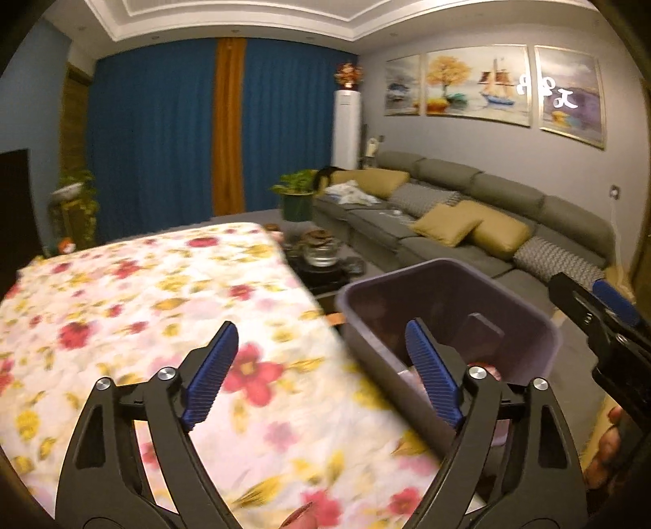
How far away does the point at 495,256 sit from the point where this was shot?
Answer:
roughly 1.36 m
From this vantage point, how far off is the point at 418,440?
Answer:
roughly 0.16 m
If I'm looking through this camera, how far away is the point at 140,231?
Answer:
roughly 2.44 m
What's the depth of the point at 147,103 in this frame?
Answer:
roughly 1.90 m
Guess how far the point at 184,447 is from the lens.
Answer:
roughly 0.04 m
Give me the direct distance from the point at 184,447 to the point at 418,440.
Answer:
roughly 0.20 m
